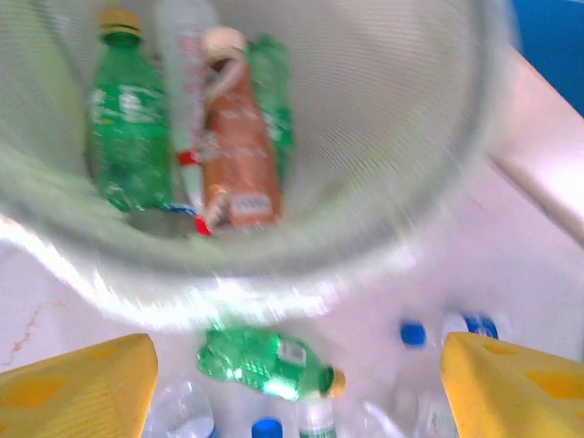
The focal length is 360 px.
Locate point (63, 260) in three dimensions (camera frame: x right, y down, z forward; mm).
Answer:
(-73, 13, 113)

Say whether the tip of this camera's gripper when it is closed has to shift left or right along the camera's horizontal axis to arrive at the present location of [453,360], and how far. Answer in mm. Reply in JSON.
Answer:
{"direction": "right", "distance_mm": 38}

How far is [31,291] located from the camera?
0.340 meters

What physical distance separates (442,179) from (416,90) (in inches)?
2.83

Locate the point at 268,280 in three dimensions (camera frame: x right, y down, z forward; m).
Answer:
(-0.009, 0.023, 0.134)

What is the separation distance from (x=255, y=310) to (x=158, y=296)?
0.035 meters

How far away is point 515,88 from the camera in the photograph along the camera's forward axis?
0.456 meters

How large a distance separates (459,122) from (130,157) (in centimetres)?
23.2

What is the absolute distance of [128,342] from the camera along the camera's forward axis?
8.7 centimetres

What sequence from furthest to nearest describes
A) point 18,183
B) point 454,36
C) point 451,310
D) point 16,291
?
point 451,310 > point 16,291 > point 454,36 > point 18,183

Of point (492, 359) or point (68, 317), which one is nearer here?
point (492, 359)

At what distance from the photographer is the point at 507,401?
6.6 centimetres

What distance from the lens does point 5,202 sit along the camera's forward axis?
0.113m

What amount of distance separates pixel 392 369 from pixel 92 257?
1.422 feet

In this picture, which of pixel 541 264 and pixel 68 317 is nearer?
pixel 68 317

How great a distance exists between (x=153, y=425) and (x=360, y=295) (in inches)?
10.68

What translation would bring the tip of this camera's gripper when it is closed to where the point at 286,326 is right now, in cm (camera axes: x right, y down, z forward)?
(-0.8, 9.1, 32.5)

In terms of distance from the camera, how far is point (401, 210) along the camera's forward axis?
0.504ft

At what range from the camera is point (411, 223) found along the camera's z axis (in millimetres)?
152

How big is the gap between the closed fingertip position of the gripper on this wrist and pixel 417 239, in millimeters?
84

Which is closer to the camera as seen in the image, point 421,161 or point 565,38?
point 421,161

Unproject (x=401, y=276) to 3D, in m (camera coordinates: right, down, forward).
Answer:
(0.146, 0.077, 0.480)

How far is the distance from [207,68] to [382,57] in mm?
135

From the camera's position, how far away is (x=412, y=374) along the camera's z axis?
467mm

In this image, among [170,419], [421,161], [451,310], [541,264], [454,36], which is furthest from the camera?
[541,264]

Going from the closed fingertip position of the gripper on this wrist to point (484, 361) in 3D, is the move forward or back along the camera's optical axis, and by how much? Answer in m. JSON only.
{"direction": "back", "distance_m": 0.019}

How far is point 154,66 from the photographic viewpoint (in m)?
0.294
